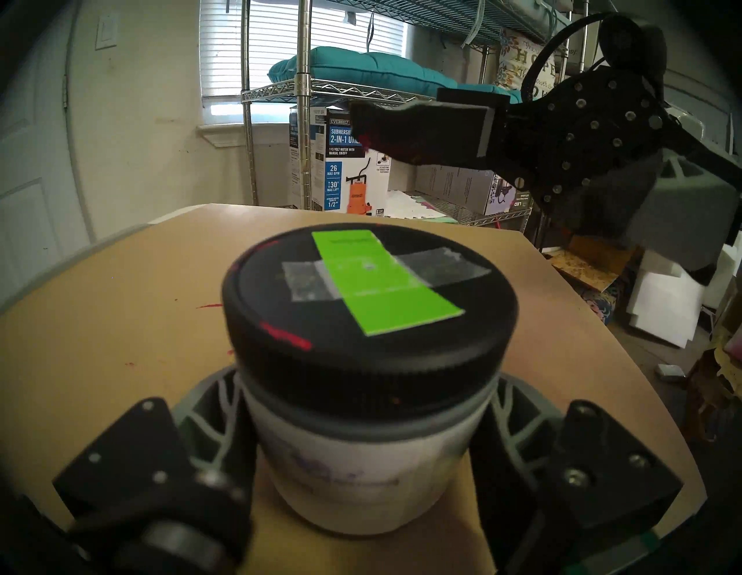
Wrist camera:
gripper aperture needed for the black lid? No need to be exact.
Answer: about 6cm
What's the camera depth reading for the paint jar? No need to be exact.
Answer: about 5cm
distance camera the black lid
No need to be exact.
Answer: about 5cm
